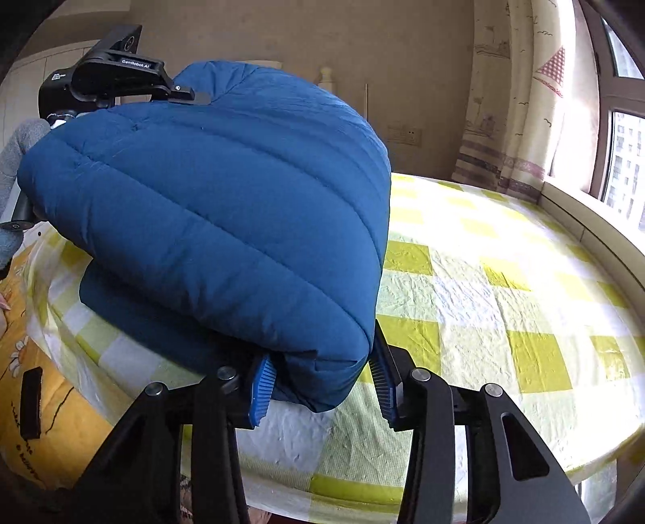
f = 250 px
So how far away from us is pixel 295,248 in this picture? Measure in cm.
8 cm
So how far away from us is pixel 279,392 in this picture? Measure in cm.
11 cm
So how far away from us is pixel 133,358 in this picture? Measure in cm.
13 cm
